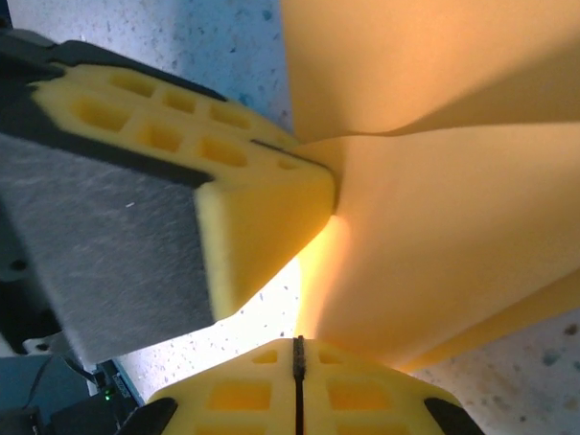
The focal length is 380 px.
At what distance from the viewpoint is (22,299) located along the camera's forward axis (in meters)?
0.085

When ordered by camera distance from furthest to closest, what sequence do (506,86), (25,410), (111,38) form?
(25,410) > (111,38) > (506,86)

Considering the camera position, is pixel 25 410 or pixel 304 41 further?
pixel 25 410

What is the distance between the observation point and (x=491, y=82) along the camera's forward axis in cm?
6.3

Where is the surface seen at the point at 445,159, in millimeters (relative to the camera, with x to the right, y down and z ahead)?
(30, -11, 73)

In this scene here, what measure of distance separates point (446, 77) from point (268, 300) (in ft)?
0.306

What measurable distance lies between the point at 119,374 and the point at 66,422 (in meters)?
0.063

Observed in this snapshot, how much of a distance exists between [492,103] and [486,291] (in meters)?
0.035

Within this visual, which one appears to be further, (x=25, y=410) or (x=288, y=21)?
(x=25, y=410)

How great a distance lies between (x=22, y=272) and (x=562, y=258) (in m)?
0.099

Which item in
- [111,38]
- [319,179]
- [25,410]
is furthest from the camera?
[25,410]

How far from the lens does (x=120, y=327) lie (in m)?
0.077

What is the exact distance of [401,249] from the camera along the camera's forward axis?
85 millimetres

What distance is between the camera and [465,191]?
0.071 meters

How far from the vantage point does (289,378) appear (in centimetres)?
6.9

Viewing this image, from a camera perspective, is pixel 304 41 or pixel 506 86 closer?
pixel 506 86

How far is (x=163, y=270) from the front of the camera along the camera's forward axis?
70 millimetres

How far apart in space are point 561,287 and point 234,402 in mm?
61

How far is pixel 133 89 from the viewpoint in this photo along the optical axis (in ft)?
0.297

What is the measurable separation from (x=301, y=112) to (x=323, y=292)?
50 millimetres

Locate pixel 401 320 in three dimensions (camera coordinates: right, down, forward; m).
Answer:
(0.026, 0.024, 0.087)

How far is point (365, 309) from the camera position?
9.4 centimetres

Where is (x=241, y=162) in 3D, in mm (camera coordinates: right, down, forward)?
(-10, -12, 81)
